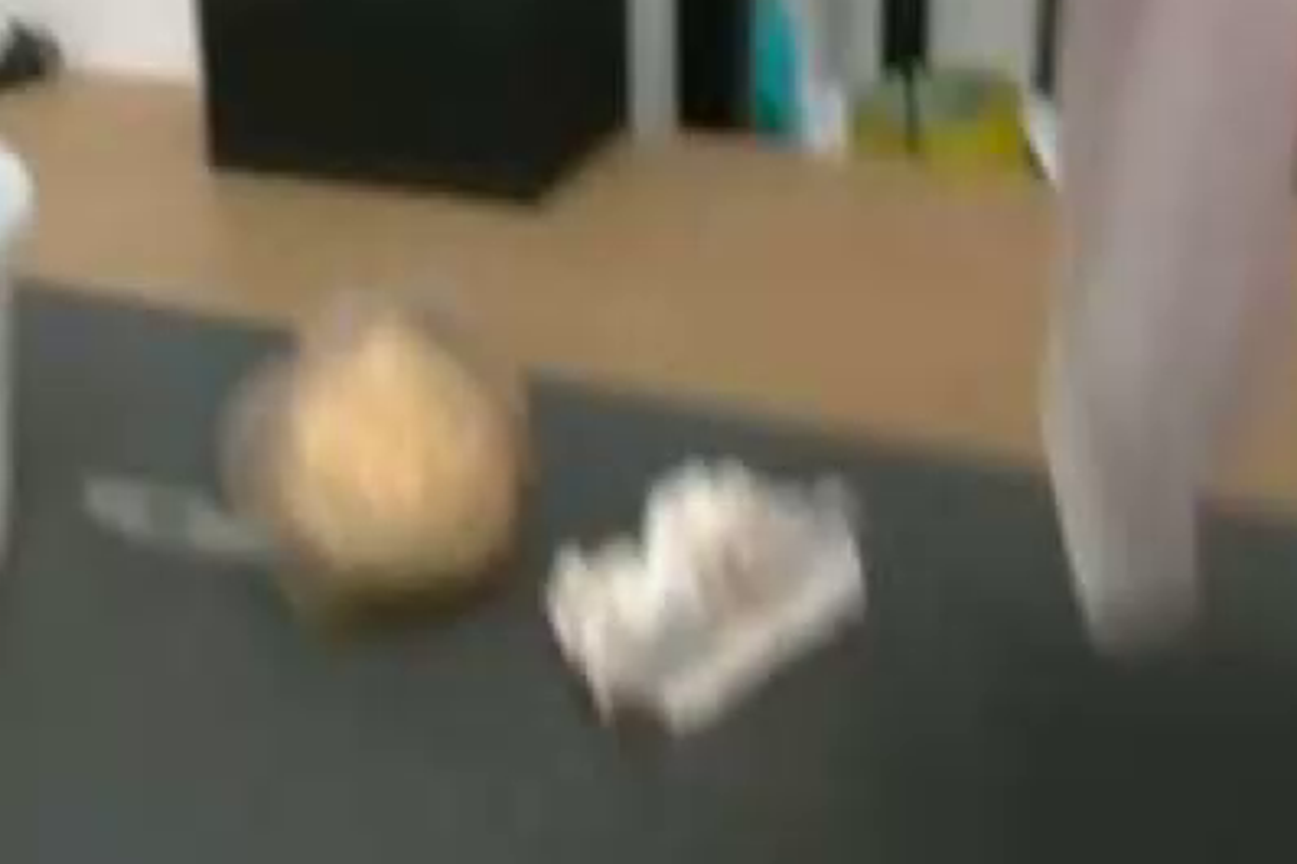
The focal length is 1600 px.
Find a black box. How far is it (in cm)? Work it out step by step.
Position in the image: (395, 34)
Edges: (200, 35), (626, 53)
Size in pixels = √((626 − 200)² + (53 − 35)²) = 426 px
Physical size ≈ 22.3 cm
Distance from the camera = focal length × physical size ÷ size in pixels = 1600 × 22.3 ÷ 426 = 83.8 cm
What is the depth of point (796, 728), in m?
0.432
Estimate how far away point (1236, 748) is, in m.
0.416
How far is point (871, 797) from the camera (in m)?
0.410
